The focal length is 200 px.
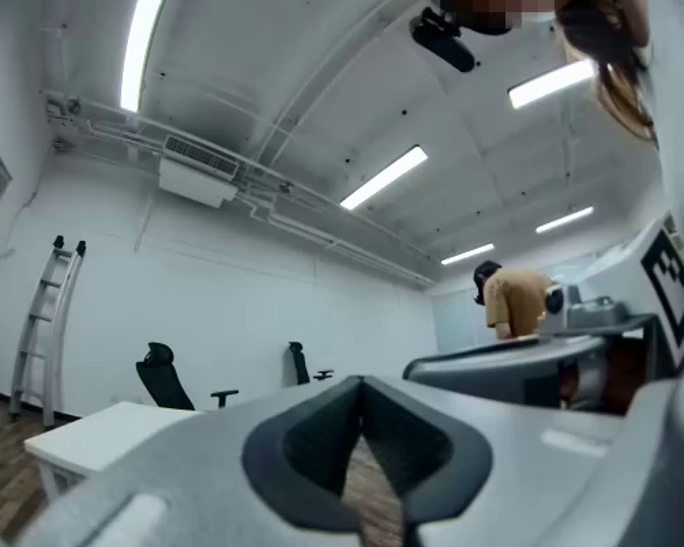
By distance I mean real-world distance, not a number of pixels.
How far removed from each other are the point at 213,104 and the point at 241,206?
1438 mm

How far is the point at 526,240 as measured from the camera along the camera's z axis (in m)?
3.579

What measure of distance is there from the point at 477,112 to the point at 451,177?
1.132 m

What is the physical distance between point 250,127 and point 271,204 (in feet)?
3.188

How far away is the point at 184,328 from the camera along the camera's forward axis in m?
1.930

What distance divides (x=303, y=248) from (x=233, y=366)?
2.019 metres

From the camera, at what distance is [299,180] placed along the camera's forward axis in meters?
2.862

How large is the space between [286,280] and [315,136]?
199.2 centimetres

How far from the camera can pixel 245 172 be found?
229.2cm

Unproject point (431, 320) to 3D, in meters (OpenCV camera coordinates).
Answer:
(2.460, 1.305, 5.304)

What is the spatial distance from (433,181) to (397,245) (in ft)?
5.611

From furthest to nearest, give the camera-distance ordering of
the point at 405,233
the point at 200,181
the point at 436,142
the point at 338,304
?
the point at 405,233
the point at 338,304
the point at 436,142
the point at 200,181

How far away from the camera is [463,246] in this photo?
4.664 meters

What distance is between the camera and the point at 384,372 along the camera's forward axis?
3623 millimetres

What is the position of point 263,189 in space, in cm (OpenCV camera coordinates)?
(-101.1, -107.7, 246.1)

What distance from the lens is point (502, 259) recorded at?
155.54 inches

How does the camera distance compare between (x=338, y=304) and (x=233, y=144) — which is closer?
(x=233, y=144)

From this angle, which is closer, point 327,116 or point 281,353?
point 327,116

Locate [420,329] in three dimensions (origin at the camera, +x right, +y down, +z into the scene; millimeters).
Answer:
(1954, 1422, 4830)

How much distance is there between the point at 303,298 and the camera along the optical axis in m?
3.044

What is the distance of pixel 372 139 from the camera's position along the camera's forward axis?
92.61 inches

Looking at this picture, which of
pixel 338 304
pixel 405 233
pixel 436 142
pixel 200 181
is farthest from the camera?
pixel 405 233
